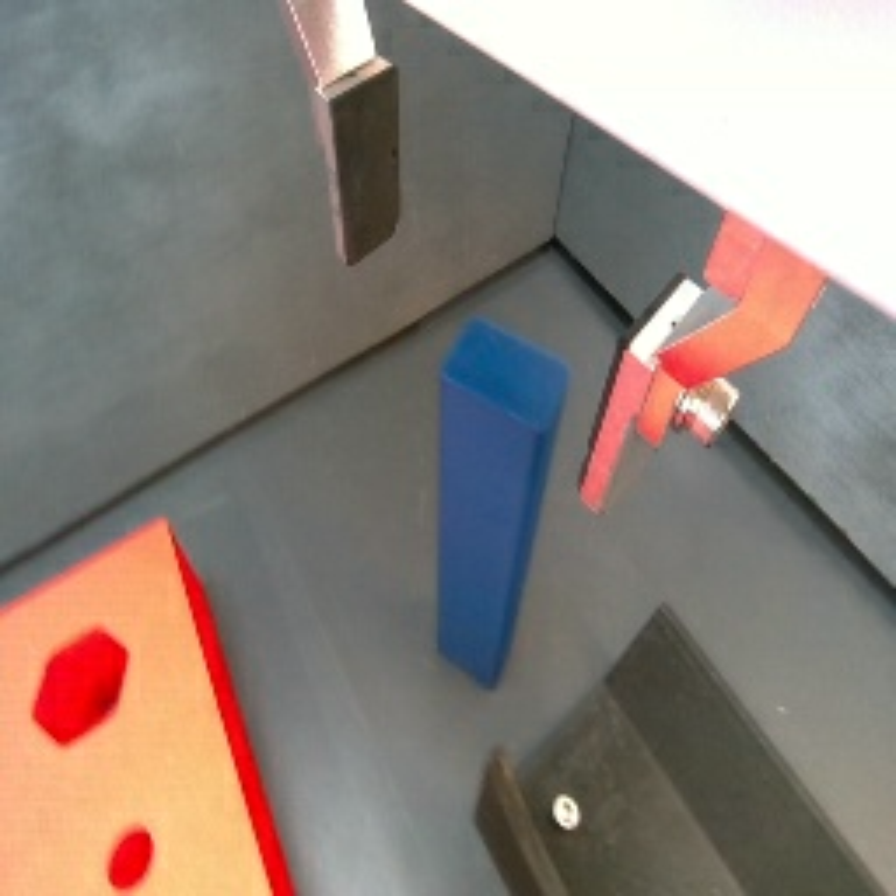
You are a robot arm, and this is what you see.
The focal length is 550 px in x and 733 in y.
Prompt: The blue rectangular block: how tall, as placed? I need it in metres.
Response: 0.150

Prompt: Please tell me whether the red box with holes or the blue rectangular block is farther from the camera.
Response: red box with holes

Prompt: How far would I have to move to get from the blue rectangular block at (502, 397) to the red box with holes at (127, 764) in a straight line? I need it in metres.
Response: 0.171

